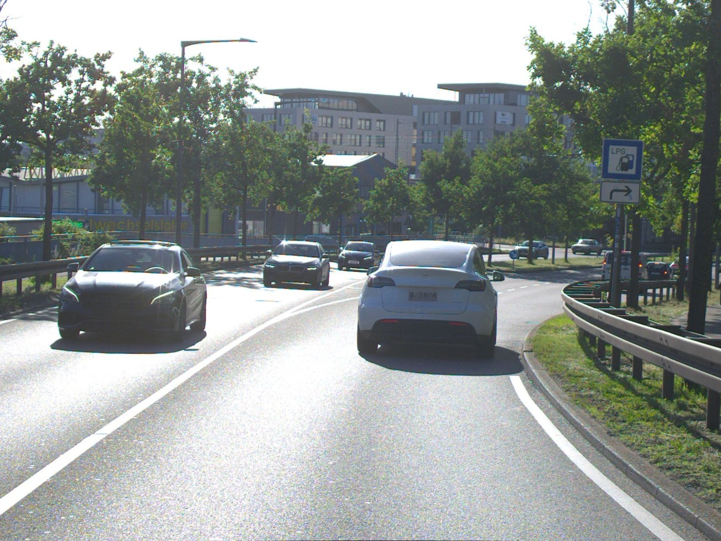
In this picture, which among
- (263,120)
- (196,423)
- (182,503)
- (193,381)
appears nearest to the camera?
(182,503)

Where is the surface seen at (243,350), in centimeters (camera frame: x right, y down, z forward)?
(-164, 111, 2167)

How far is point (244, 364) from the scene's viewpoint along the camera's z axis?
19194 millimetres

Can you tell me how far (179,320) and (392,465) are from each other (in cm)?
1246

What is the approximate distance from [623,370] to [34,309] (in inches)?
532

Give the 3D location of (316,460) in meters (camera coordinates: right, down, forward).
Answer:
(-0.31, 1.35, 11.03)

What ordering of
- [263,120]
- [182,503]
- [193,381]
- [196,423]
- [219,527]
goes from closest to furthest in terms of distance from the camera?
[219,527] < [182,503] < [196,423] < [193,381] < [263,120]

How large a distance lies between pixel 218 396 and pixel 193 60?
51.6 metres

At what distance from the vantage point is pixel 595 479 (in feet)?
34.2

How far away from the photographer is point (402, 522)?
28.1 ft

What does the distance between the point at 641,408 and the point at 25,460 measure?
5.90 metres

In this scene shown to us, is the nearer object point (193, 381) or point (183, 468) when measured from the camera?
point (183, 468)

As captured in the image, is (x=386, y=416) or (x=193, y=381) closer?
(x=386, y=416)

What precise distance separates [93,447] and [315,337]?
45.4ft

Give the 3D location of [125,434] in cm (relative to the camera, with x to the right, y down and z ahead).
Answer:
(-186, 129, 1225)

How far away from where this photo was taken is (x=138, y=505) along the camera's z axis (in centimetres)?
899

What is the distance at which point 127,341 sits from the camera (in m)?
22.7

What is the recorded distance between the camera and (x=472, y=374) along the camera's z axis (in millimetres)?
18729

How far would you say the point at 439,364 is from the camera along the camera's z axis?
66.4 ft

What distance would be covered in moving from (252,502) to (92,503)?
0.94 m

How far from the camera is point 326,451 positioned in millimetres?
11502

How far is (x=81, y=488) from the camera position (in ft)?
31.2
